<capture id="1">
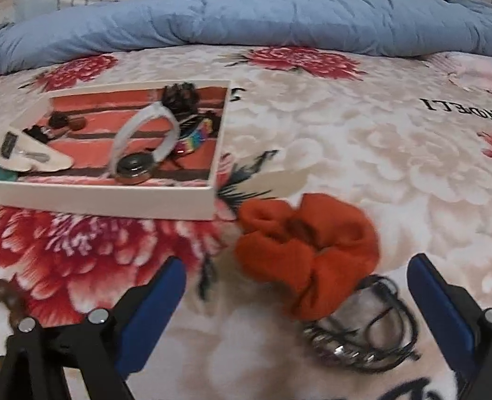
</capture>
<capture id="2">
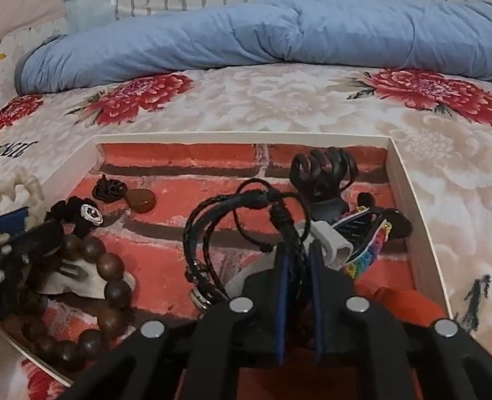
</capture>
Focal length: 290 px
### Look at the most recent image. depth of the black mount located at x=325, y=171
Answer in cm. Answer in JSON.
{"result_cm": 18.9}

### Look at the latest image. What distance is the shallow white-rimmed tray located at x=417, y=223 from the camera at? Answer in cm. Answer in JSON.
{"result_cm": 15.9}

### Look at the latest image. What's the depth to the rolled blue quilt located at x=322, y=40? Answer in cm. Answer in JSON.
{"result_cm": 50.0}

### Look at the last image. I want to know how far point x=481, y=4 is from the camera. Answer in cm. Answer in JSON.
{"result_cm": 42.0}

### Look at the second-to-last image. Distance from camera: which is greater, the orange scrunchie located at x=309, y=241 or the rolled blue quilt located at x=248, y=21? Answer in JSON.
{"result": "rolled blue quilt"}

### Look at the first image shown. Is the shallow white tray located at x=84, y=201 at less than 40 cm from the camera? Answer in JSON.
{"result": true}

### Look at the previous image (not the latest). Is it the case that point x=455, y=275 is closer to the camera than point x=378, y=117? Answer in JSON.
{"result": true}

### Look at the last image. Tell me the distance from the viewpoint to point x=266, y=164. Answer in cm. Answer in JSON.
{"result_cm": 27.2}

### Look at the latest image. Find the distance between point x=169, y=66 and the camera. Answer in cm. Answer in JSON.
{"result_cm": 60.9}

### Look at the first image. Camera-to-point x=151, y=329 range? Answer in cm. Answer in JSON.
{"result_cm": 8.7}

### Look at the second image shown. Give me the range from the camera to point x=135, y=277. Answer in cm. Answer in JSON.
{"result_cm": 18.7}

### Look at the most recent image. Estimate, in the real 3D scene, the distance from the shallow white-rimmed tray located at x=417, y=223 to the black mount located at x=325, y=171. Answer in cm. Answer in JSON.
{"result_cm": 7.1}

